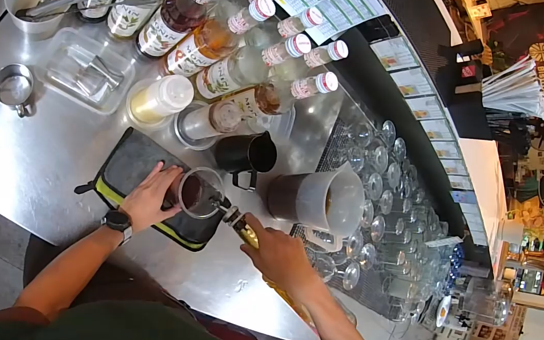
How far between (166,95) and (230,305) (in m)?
0.510

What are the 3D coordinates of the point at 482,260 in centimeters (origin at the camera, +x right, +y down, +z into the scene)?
(108.5, 42.2, 126.9)

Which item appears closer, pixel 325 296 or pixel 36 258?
pixel 325 296

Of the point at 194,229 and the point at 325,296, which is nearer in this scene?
the point at 325,296

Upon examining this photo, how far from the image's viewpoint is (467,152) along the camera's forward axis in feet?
4.175

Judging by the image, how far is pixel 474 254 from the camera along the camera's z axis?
4.210 feet

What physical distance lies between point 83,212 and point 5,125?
0.751ft

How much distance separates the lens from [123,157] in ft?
1.817

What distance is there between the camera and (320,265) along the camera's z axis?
0.844m

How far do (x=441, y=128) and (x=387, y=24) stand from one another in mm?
334

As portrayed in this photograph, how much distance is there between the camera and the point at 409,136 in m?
1.317

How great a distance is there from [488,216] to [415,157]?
0.463 meters

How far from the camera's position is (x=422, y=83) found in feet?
2.090

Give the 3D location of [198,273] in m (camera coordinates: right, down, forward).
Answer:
(-0.160, 0.233, 0.668)

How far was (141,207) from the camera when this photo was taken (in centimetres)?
53.2

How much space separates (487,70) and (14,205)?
112.4 centimetres

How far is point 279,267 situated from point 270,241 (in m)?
0.042

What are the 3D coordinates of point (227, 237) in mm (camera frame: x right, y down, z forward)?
(-98, 154, 700)

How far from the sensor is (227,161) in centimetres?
69.9

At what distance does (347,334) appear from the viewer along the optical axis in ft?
1.382
